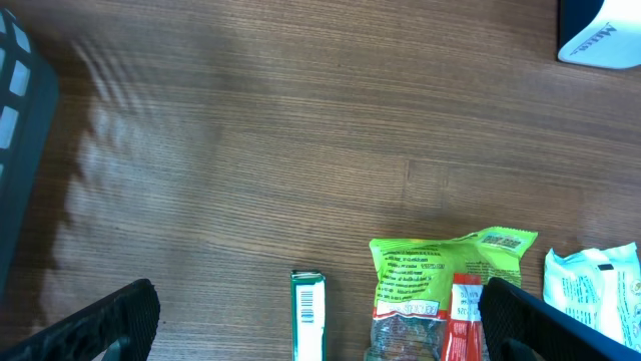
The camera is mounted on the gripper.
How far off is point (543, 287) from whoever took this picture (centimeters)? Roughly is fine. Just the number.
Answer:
29
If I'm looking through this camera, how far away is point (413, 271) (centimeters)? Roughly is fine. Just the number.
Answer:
24
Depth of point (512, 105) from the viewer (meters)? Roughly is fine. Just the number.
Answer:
0.30
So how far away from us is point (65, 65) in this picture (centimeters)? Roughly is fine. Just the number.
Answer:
27
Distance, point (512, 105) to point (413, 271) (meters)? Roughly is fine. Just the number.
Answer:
0.19
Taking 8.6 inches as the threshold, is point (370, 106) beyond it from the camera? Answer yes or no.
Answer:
Yes
